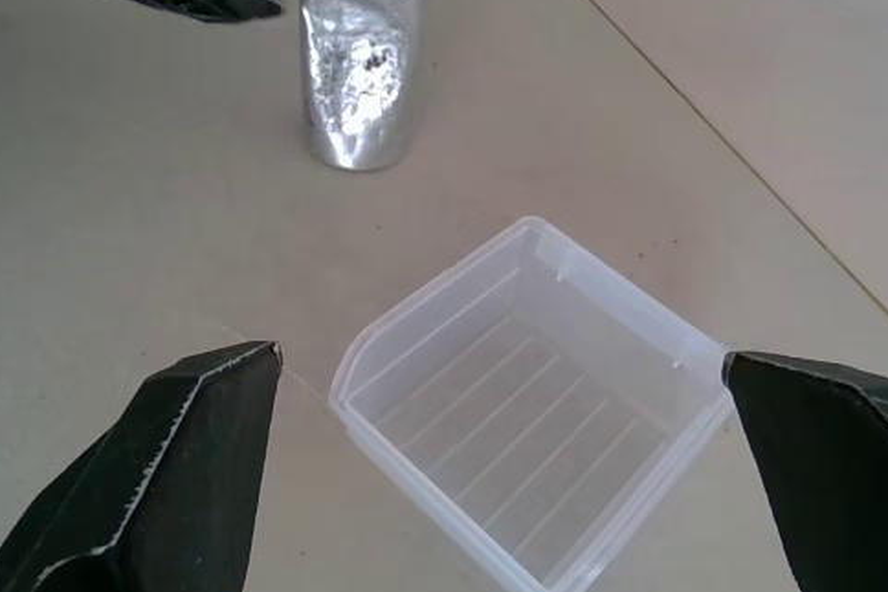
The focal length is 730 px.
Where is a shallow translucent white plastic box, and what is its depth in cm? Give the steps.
Location: (527, 396)
Opposite edges: (411, 295), (654, 502)
Span in the image = √((654 − 411)² + (502 − 295)²) = 319 px
Real span ≈ 11.5 cm
Distance = focal length × real span ÷ span in the image = 730 × 11.5 ÷ 319 = 26.3 cm
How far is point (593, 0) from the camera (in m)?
0.495
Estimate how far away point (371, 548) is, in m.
0.237
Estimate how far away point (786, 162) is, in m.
0.407
